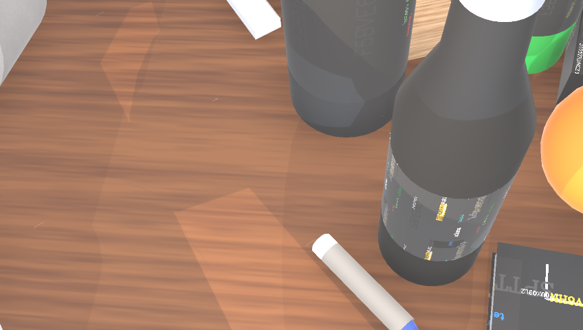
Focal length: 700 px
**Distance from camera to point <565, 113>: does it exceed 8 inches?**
Yes

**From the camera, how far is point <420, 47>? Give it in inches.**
18.7

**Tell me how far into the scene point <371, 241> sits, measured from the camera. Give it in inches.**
16.6

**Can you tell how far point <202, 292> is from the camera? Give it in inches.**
16.2

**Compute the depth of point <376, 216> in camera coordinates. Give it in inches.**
16.9

